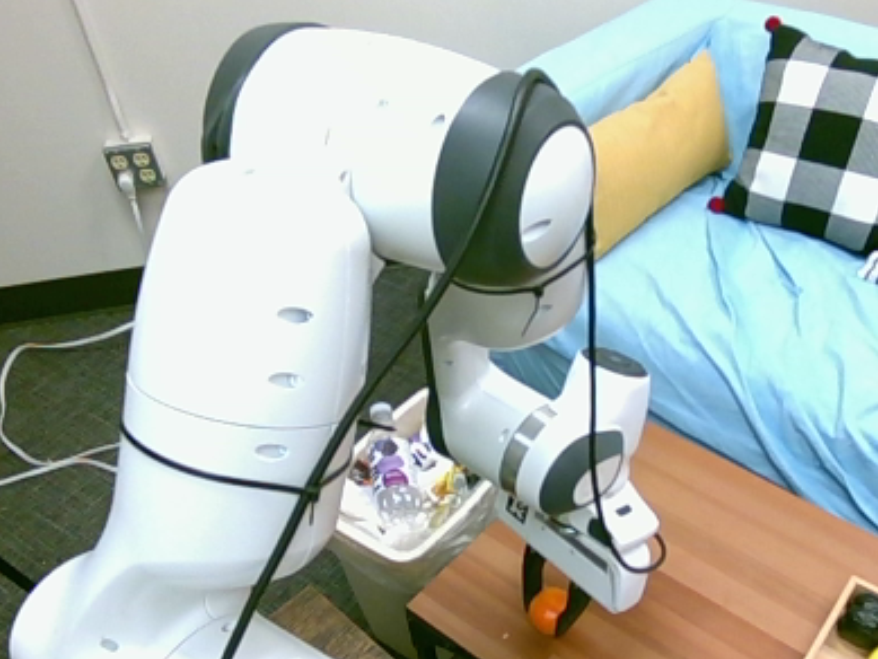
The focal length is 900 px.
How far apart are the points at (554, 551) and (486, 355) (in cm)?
27.5
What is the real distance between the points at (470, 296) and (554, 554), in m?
0.422
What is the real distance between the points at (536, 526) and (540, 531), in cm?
0.8
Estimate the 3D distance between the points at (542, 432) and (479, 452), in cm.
6.7
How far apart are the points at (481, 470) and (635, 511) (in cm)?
17.6
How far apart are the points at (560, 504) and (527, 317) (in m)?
0.239
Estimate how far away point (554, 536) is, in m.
0.979
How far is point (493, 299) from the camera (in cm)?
61.3
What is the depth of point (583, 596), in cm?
98.5
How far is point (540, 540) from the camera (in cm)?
99.7
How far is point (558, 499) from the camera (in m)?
0.805
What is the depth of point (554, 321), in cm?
62.6
